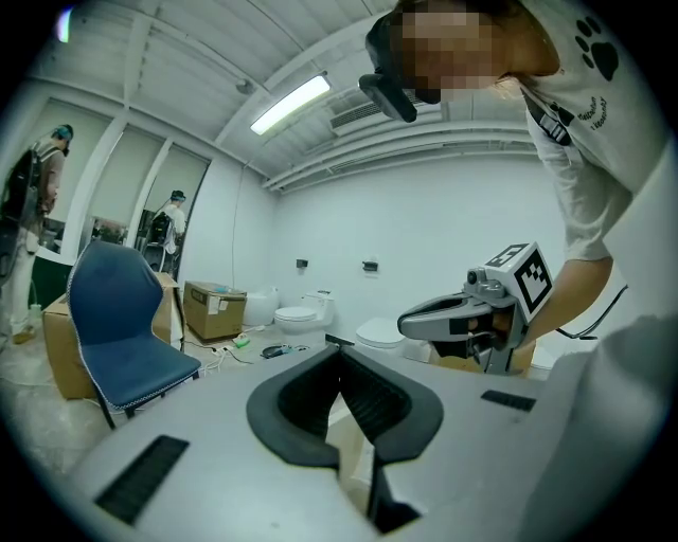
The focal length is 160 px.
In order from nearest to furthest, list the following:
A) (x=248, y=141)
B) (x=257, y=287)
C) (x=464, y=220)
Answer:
(x=464, y=220)
(x=248, y=141)
(x=257, y=287)

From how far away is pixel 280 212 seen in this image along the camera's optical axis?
10.246ft

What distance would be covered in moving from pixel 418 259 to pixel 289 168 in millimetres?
2483

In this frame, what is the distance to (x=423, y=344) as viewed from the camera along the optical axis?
1524mm

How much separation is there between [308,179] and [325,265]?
1720mm

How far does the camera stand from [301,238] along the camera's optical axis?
105.40 inches

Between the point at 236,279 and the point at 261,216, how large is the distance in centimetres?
131.5

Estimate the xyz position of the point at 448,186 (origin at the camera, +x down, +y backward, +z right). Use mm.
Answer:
(-971, -1580, 1318)

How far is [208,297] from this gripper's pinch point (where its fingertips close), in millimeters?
1735

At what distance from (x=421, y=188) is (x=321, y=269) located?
5.694 feet

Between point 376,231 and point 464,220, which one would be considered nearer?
point 464,220

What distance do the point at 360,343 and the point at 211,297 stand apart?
4.668ft

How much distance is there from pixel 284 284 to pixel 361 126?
104.02 inches

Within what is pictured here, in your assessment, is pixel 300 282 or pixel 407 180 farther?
pixel 300 282

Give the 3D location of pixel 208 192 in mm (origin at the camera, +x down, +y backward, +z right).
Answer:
(-1261, -2094, -2144)

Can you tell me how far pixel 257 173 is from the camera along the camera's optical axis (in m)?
2.788

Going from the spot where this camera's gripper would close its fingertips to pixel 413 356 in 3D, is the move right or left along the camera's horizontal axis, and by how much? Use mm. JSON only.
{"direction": "right", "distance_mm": 825}

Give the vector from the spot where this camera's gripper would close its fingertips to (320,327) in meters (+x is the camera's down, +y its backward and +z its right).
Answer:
(0.643, -1.698, -0.211)

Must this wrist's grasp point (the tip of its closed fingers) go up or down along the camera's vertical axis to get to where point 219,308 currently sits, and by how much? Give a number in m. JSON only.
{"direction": "down", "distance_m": 0.359}

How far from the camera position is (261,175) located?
284.4cm

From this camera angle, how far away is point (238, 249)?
8.615 feet

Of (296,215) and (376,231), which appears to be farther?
(296,215)

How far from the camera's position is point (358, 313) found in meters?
1.977

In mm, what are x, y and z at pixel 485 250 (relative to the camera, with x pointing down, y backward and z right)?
(-186, -1329, 1540)

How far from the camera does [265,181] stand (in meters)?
2.899

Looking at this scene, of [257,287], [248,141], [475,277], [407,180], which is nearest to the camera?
[475,277]

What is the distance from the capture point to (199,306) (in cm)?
133.1
